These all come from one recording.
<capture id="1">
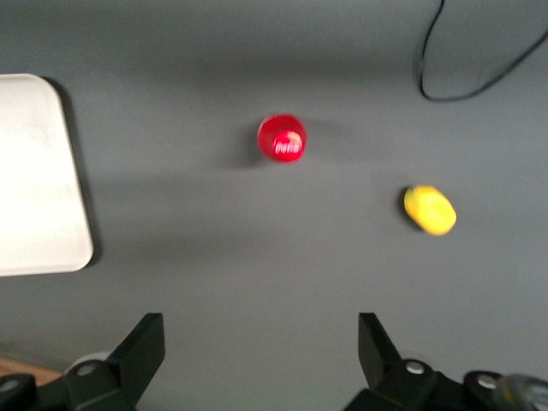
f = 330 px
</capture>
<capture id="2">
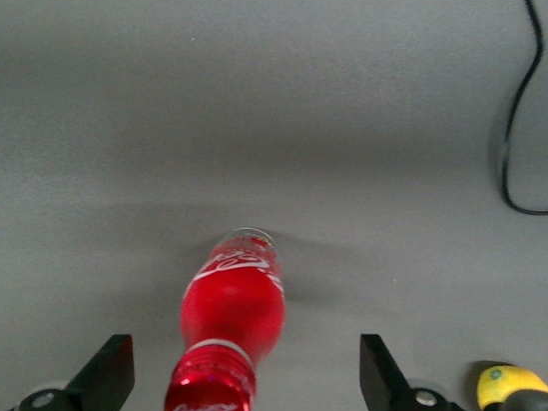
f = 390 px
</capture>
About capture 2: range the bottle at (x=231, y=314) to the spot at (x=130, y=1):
23.6 centimeters
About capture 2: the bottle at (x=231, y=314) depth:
15.3 centimeters
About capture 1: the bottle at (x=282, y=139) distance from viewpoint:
27.5 centimeters
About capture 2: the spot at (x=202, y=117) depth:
27.9 centimeters
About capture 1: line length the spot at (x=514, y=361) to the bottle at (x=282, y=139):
61.9 centimeters
